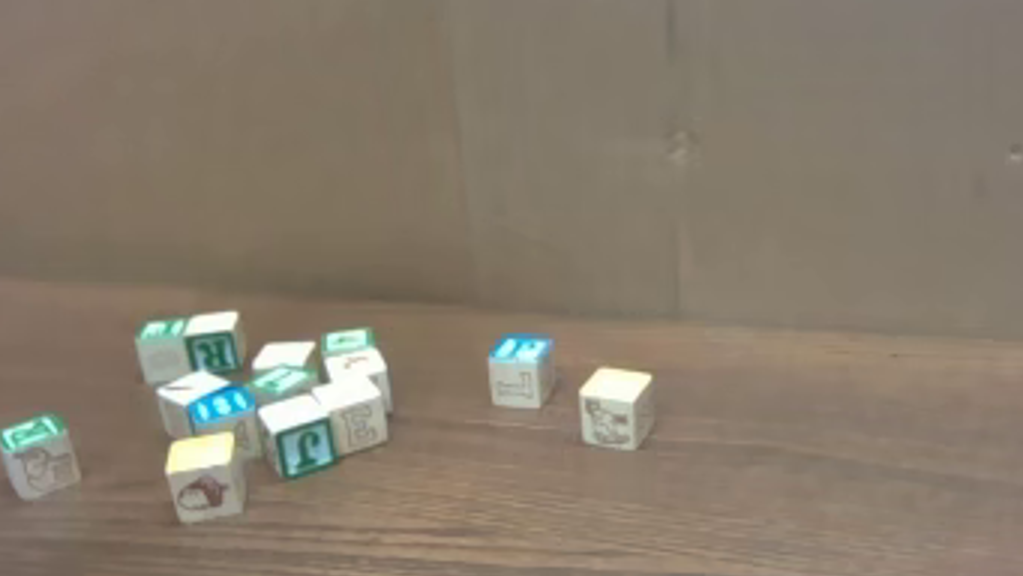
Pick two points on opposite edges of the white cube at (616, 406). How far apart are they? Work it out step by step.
Real size ≈ 4.0 cm
Edges: (616, 370), (616, 448)
Apparent size = 448 − 370 = 78 px
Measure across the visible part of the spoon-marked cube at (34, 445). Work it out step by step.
Real size ≈ 3.9 cm
Edges: (26, 420), (50, 491)
Apparent size = √((50 − 26)² + (491 − 420)²) = 75 px
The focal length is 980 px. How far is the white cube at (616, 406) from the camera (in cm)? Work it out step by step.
Distance from the camera = focal length × real size / apparent size = 980 × 4.0 / 78 = 50.3 cm
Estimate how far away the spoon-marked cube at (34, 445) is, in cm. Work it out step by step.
Distance from the camera = focal length × real size / apparent size = 980 × 3.9 / 75 = 51.0 cm
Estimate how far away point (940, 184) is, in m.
0.558
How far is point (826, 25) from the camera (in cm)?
54.5
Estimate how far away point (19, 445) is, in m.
0.489
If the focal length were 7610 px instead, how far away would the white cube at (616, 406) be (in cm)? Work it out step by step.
Distance from the camera = focal length × real size / apparent size = 7610 × 4.0 / 78 = 390.3 cm
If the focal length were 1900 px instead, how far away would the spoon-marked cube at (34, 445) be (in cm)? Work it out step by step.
Distance from the camera = focal length × real size / apparent size = 1900 × 3.9 / 75 = 98.8 cm
